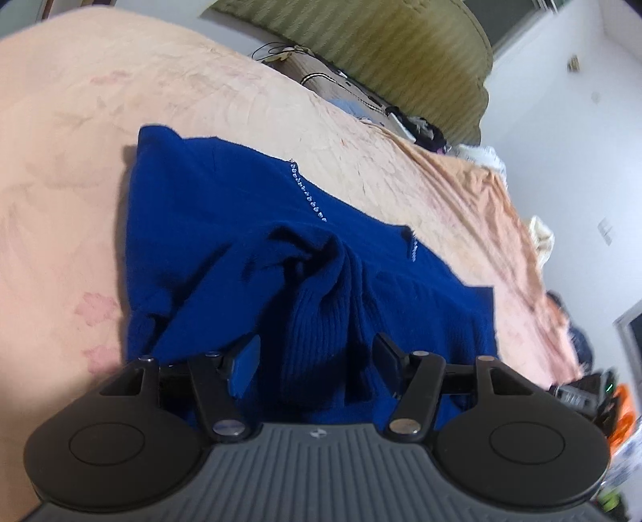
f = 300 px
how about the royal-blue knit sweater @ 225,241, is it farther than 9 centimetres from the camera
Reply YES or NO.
YES
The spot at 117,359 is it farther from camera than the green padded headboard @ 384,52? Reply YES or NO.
NO
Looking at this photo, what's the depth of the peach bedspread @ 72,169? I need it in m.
~0.14 metres
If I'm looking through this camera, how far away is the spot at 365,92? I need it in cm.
~130 centimetres
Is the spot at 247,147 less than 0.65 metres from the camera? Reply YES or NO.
YES
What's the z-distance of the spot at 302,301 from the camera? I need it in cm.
~16 centimetres
